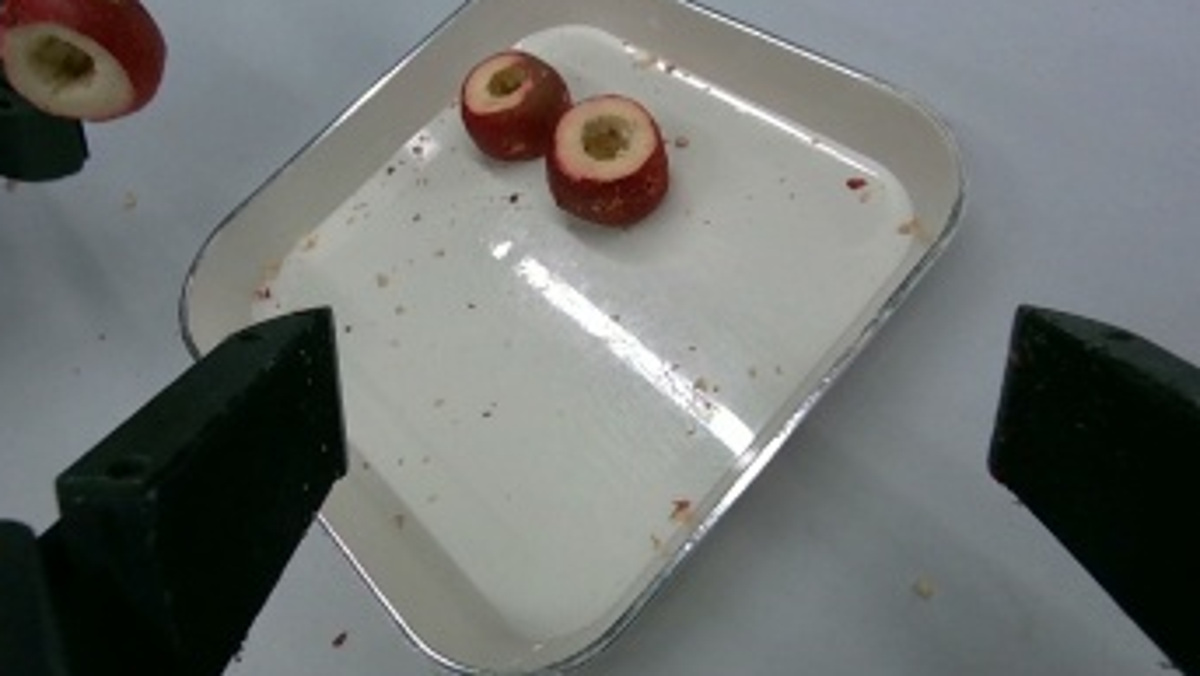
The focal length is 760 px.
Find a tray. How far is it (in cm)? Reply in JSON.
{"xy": [925, 166], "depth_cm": 16.5}
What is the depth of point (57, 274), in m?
0.24
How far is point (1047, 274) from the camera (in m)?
0.16
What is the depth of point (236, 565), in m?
0.07
